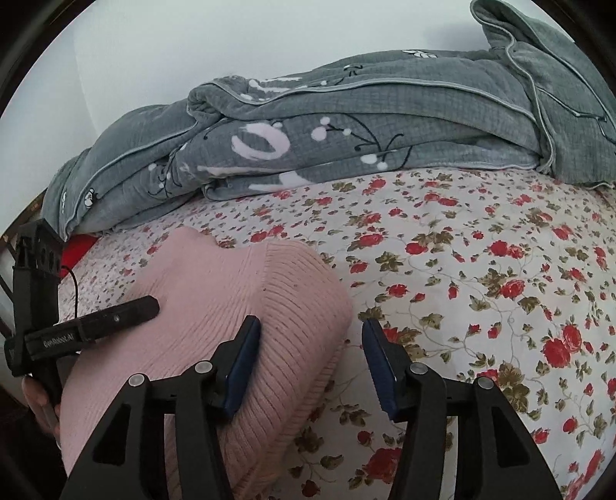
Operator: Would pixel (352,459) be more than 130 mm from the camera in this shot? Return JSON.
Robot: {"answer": false}
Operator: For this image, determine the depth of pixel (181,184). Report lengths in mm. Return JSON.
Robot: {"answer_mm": 391}
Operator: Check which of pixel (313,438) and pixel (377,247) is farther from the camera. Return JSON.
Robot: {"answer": "pixel (377,247)"}
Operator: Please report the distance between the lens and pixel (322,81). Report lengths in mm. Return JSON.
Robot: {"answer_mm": 292}
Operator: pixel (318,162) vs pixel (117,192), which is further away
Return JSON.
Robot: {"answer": "pixel (117,192)"}
